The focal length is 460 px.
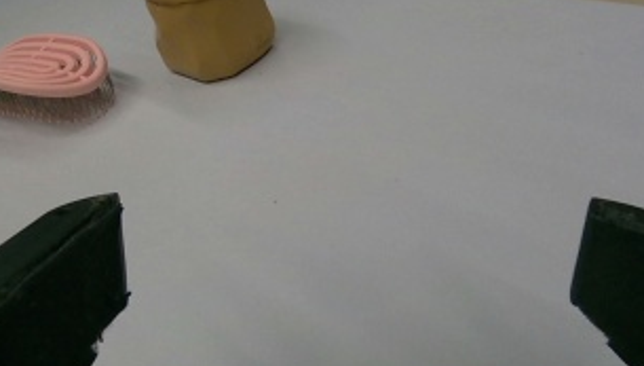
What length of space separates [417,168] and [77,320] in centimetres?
18.6

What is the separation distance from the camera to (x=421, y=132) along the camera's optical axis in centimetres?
25.4

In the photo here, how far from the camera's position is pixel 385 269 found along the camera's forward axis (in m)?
0.192

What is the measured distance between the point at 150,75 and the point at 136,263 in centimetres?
18.0

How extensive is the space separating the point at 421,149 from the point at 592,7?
20.7 cm

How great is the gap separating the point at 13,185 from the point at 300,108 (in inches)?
6.82

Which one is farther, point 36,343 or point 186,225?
point 186,225

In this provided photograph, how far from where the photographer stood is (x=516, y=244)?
0.195 meters

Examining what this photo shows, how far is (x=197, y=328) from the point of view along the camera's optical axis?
180mm

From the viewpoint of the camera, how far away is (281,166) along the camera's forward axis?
0.245 meters

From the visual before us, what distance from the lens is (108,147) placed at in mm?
274

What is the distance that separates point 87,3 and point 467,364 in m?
0.493

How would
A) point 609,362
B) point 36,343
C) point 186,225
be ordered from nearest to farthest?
point 36,343 < point 609,362 < point 186,225

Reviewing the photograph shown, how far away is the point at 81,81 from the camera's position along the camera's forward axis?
283mm

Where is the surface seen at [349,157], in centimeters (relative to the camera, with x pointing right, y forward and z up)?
(1.4, 24.5, 1.3)

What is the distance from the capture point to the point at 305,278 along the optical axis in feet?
0.630

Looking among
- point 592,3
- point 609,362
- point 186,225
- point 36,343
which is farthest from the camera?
point 592,3

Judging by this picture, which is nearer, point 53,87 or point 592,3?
point 53,87

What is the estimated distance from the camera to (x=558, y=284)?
18.0 cm

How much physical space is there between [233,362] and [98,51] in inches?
9.36

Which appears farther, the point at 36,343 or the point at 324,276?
the point at 324,276

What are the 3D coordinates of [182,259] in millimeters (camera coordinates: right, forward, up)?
(-63, 205, -34)

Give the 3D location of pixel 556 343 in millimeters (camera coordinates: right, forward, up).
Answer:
(81, 163, -56)
